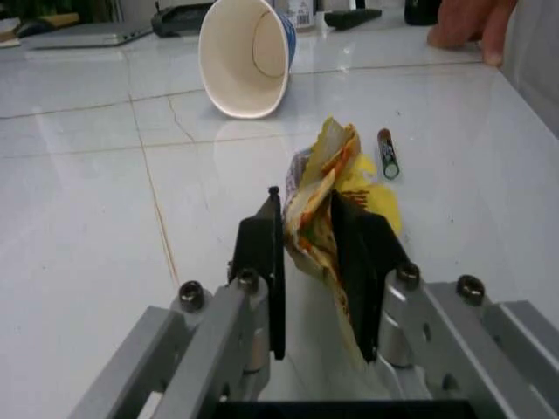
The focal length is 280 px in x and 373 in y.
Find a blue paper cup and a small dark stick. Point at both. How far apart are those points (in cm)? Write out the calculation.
Blue paper cup: pixel (244, 57), depth: about 34.7 cm
Small dark stick: pixel (386, 152), depth: about 21.4 cm
Difference across the image: about 16.2 cm
Depth difference = 34.7 - 21.4 = 13.3 cm
Distance = sqrt(difference across the image^2 + depth difference^2) = sqrt(16.2^2 + 13.3^2) = 21.0 cm
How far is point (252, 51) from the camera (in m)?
0.353
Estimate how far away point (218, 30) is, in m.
0.301
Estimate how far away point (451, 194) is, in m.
0.188
